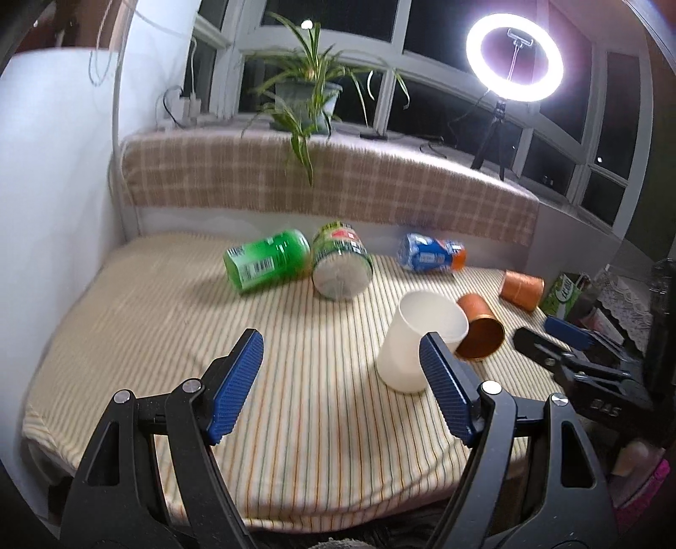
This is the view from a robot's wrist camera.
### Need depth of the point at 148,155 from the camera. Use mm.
345 mm, roughly.

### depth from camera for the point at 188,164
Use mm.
About 373 mm.

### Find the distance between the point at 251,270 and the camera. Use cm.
Approximately 32.5 cm.

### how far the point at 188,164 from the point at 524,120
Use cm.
Close to 164.3 cm.

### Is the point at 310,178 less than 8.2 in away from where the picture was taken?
no

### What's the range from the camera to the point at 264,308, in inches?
The camera is 13.0 in from the point at 264,308.

